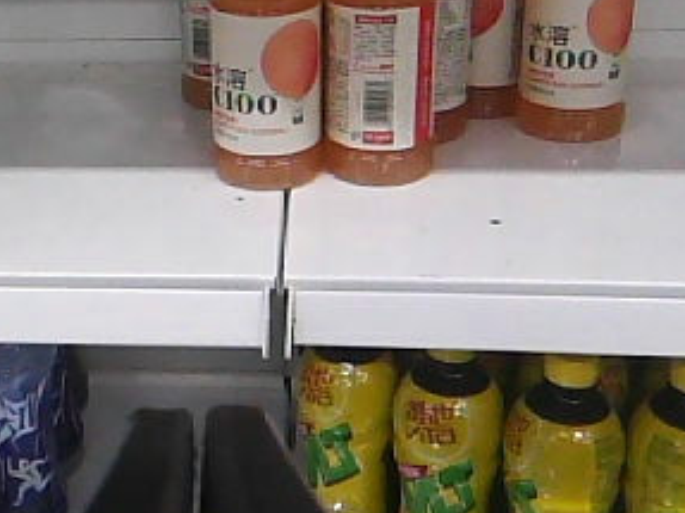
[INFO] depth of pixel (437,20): 659 millimetres
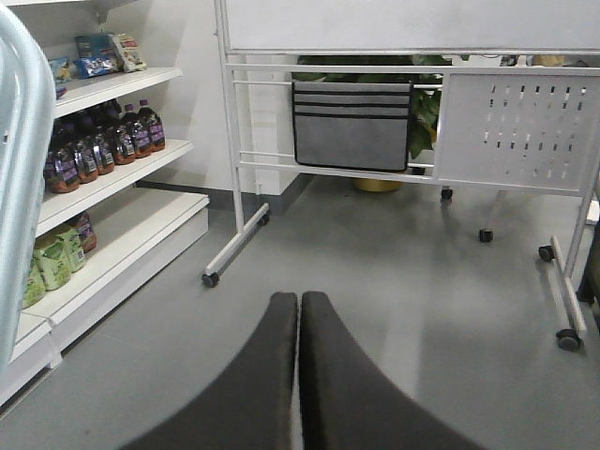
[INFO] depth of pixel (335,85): 1500 millimetres
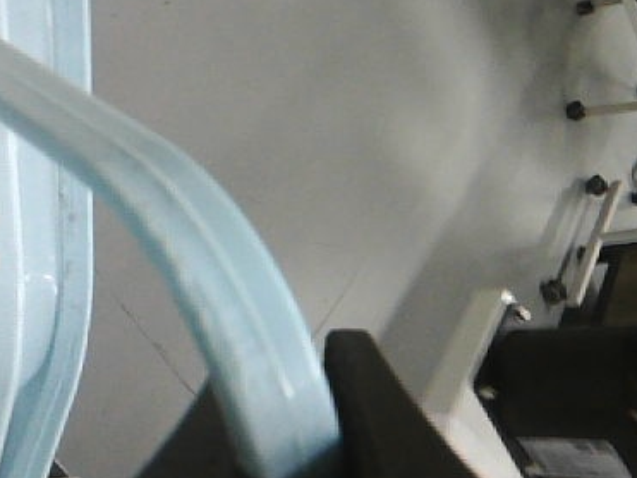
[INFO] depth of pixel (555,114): 2585 millimetres
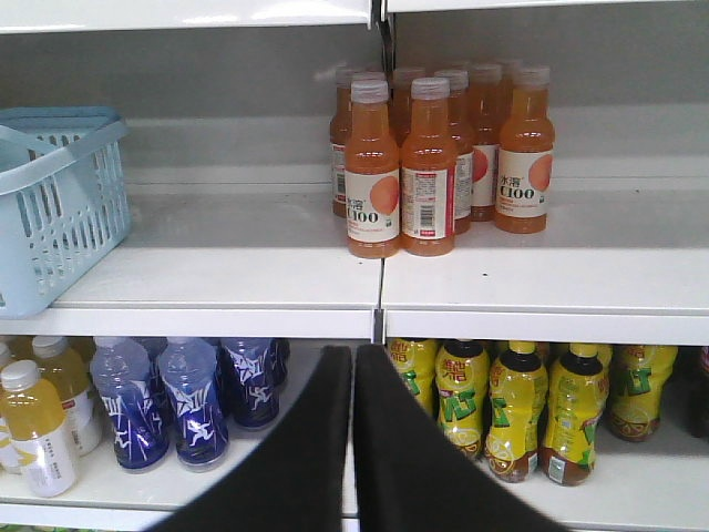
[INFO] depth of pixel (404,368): 715 millimetres
